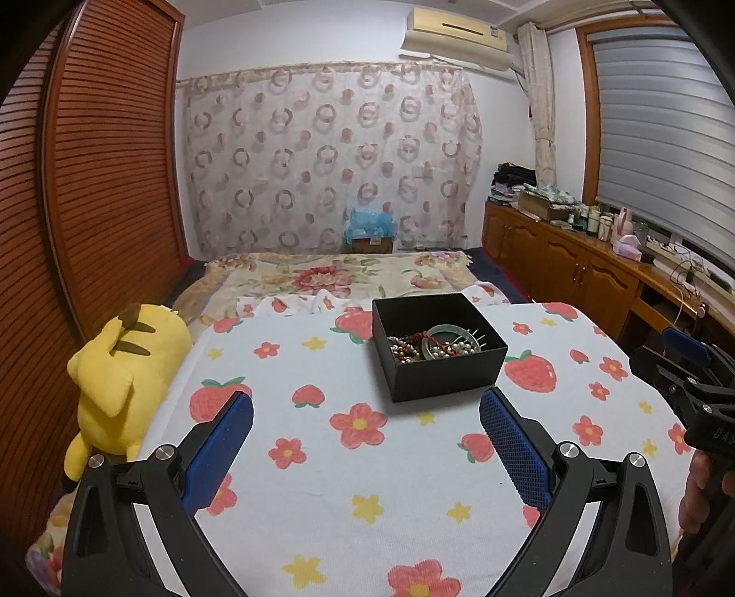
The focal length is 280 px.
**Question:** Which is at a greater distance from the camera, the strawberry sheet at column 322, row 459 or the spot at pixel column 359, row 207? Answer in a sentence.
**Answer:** When the strawberry sheet at column 322, row 459 and the spot at pixel column 359, row 207 are compared by camera distance, the farther is the spot at pixel column 359, row 207.

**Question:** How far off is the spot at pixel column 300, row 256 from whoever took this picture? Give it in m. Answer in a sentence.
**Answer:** Seen from the camera, the spot at pixel column 300, row 256 lies at a depth of 1.46 m.

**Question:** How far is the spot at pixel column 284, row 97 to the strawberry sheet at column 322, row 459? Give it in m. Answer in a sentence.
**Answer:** In the real scene, the spot at pixel column 284, row 97 and the strawberry sheet at column 322, row 459 are separated by 2.23 m, point to point.

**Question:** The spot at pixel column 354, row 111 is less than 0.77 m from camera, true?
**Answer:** no

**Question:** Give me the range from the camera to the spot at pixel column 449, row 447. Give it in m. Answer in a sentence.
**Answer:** From the look of it, the spot at pixel column 449, row 447 is 0.24 m from the camera.

